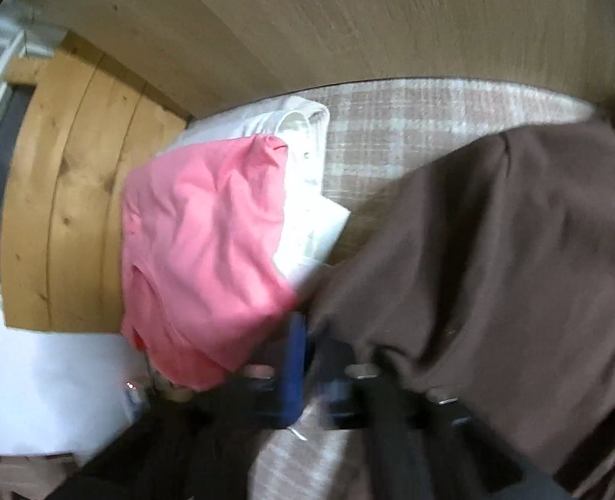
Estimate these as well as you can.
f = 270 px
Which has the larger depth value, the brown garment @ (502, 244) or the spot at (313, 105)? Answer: The spot at (313, 105) lies farther out.
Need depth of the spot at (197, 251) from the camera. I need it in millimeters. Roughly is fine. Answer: That's 156 millimetres.
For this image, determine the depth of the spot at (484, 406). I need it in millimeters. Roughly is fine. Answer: Roughly 109 millimetres from the viewpoint.
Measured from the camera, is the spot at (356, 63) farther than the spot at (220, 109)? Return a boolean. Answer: false
